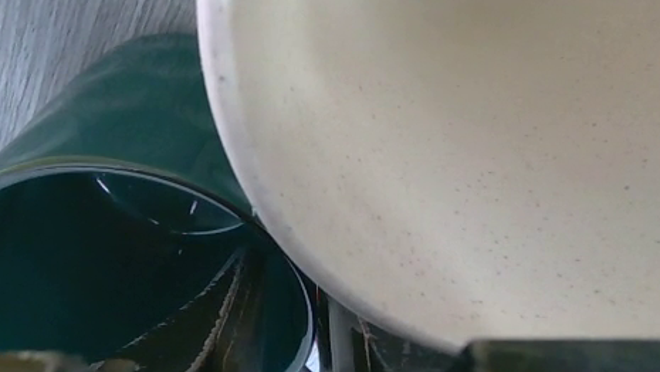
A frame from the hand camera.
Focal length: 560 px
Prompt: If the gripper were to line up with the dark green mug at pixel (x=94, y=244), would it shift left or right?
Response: left

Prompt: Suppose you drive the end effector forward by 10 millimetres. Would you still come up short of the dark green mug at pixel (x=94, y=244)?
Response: yes

